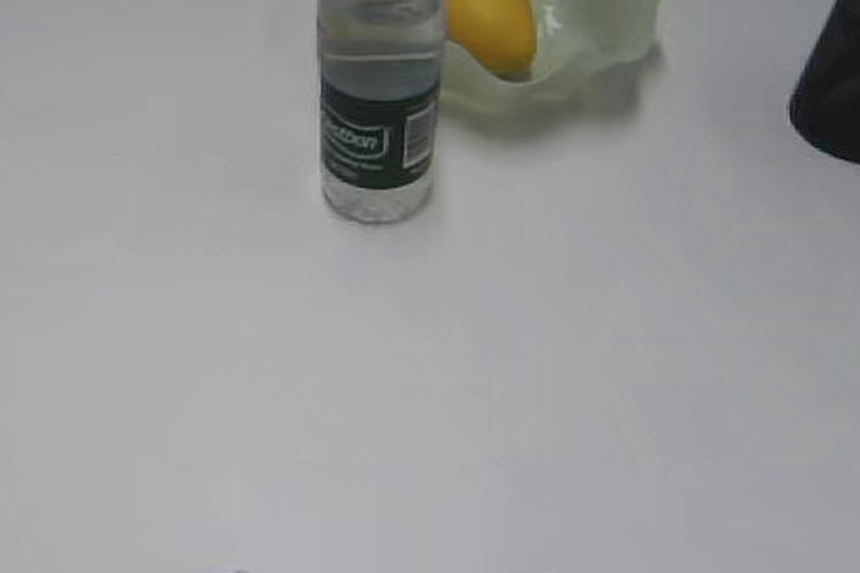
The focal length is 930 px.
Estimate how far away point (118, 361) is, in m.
0.430
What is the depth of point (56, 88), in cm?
54.8
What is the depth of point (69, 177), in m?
0.503
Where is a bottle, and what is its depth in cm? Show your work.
Location: (382, 25)
Edge pixels: (321, 98), (437, 98)
Apparent span = 437 - 321 = 116 px
True span ≈ 5.5 cm
Distance = focal length · true span / apparent span = 930 · 5.5 / 116 = 44.1 cm
